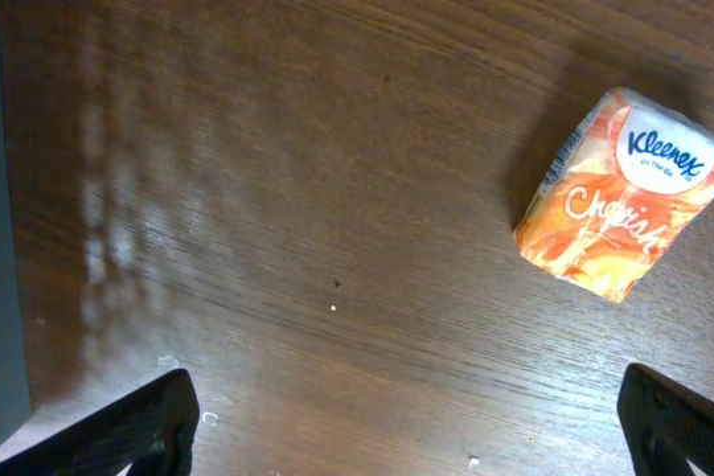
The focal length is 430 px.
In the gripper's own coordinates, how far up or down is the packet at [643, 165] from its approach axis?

1.1 in up

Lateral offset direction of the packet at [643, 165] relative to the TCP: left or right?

right

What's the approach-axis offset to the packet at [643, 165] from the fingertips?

3.3 in

